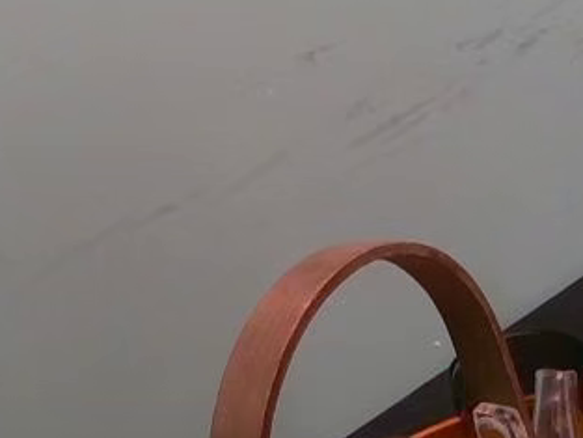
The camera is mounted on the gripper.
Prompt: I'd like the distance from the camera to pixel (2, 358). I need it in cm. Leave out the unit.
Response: 37.6

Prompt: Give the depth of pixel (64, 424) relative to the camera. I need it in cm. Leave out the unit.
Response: 39.8

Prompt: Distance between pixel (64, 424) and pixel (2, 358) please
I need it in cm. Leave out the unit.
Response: 5.3

